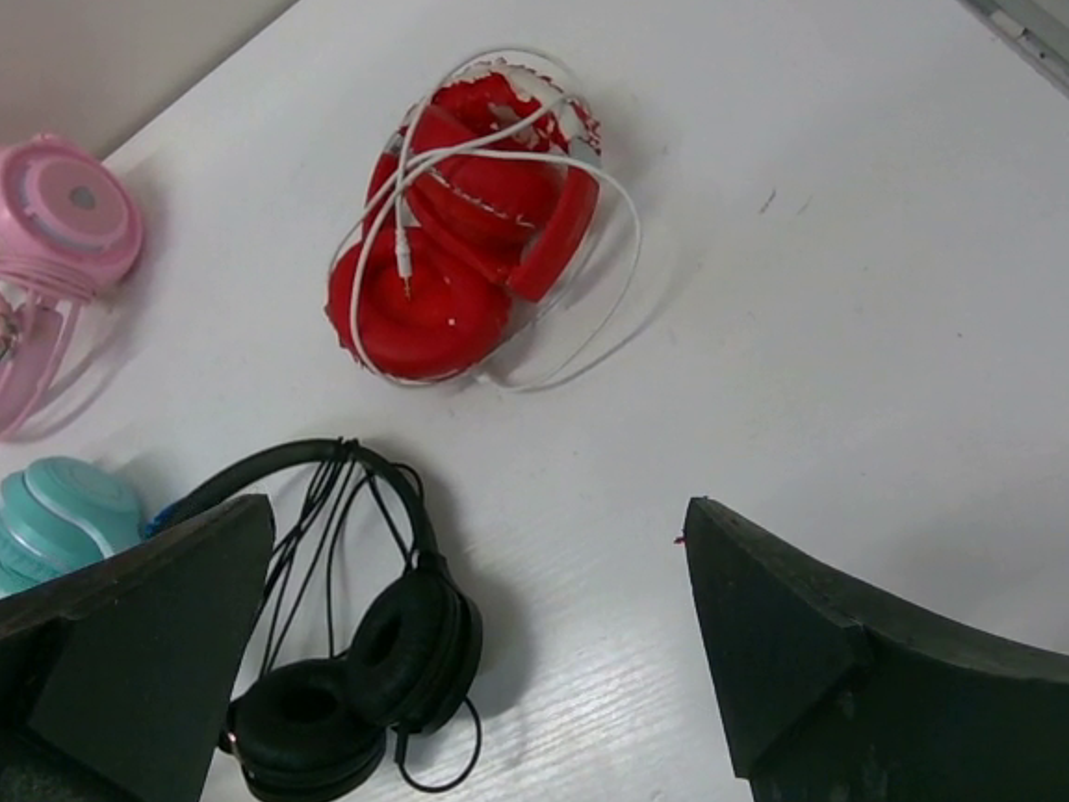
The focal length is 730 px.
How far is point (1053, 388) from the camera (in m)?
0.287
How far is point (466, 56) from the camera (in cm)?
46.3
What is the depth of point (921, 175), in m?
0.330
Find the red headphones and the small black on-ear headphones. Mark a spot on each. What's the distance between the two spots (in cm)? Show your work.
Red headphones: pixel (492, 201), depth ≈ 34.2 cm
Small black on-ear headphones: pixel (307, 730), depth ≈ 31.4 cm
Gap in the image plane ≈ 25.0 cm
Depth gap = 34.2 − 31.4 = 2.8 cm
Straight-line distance = √(gap in the image plane² + depth gap²) = √(25.0² + 2.8²) = 25.2 cm
